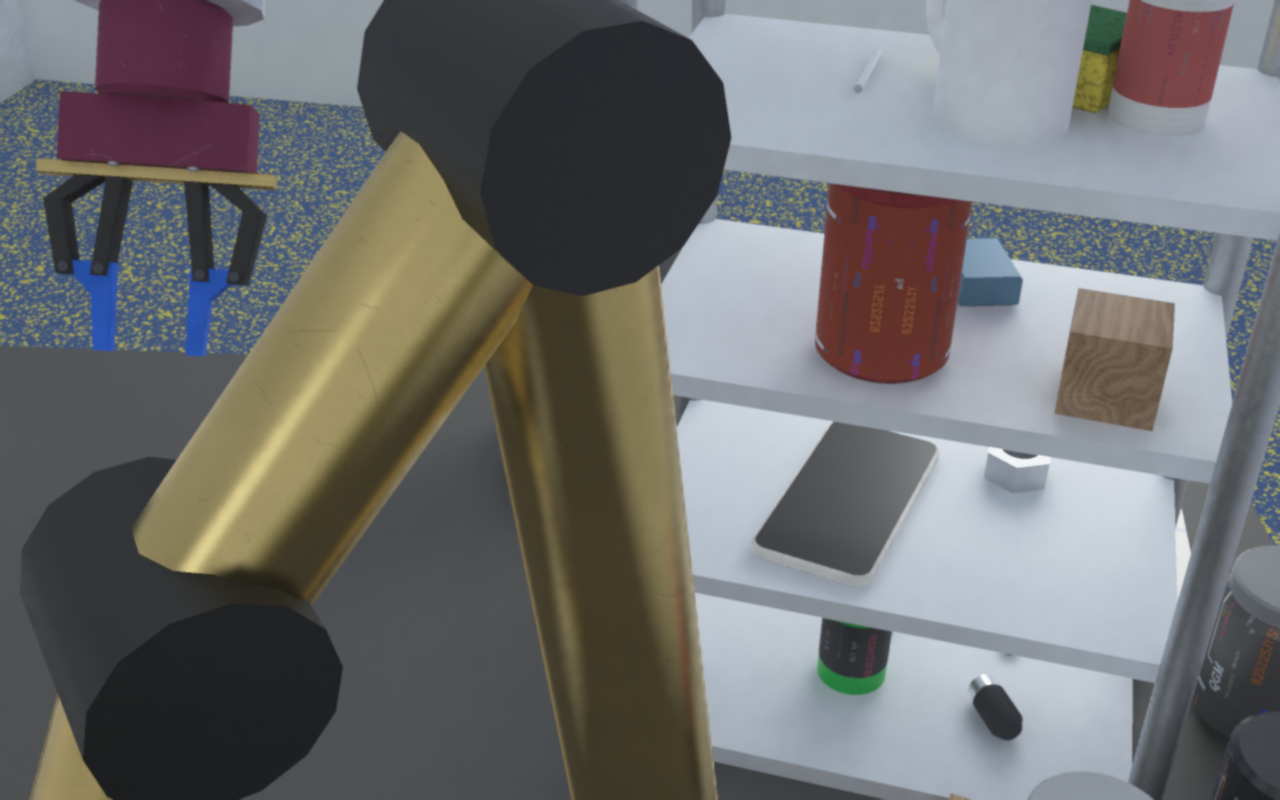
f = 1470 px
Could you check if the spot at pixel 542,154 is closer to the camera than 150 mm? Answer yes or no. no
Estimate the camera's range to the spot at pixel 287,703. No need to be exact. I'd estimate 409 mm.
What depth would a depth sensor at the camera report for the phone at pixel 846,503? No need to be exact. About 909 mm from the camera.
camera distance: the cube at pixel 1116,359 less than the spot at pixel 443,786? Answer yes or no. yes
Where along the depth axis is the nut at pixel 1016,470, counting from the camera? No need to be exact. Somewhere near 925 mm.
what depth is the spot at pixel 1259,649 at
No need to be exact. Close to 911 mm.
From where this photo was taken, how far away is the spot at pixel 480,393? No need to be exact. Its depth is about 1301 mm.
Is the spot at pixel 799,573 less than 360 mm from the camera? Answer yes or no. no
